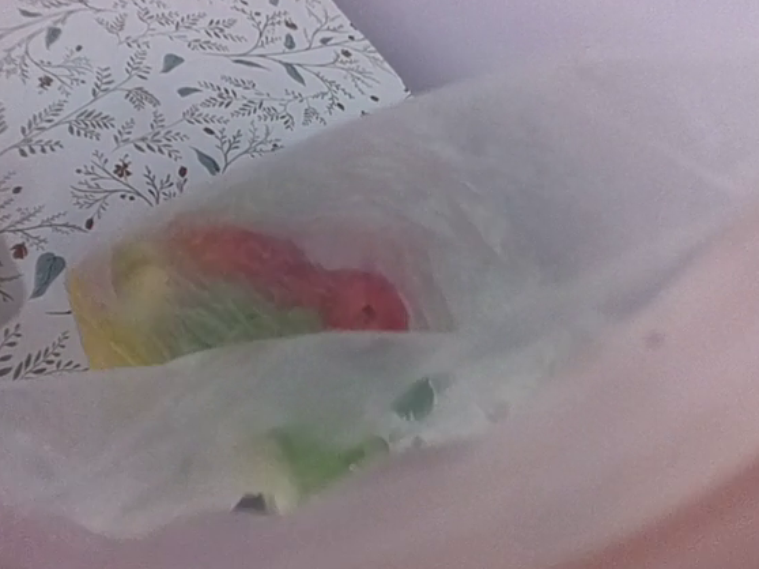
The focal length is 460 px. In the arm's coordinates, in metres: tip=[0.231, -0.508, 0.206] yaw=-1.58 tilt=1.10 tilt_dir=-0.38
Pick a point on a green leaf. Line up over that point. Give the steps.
Green leaf: at (207, 161)
Where the gripper would land: (207, 514)
Error right in the image: about -0.050 m
Error up in the image: about 0.252 m
Image right, in the arm's axes = (cos(yaw), sin(yaw)) = (cos(-1.58), sin(-1.58)) = (-0.009, -1.000)
Image up, in the arm's axes = (-sin(yaw), cos(yaw)) = (1.000, -0.009)
Move = error right * image right + error up * image up = -0.050 * (-0.009, -1.000) + 0.252 * (1.000, -0.009) = (0.252, 0.048) m
Goal = tip + move = (0.231, -0.508) + (0.252, 0.048) = (0.483, -0.460) m
Distance to move = sqrt(0.252^2 + 0.048^2) = 0.257 m
Lined up before the move (within 0.02 m)? 0.257 >= 0.02, so no
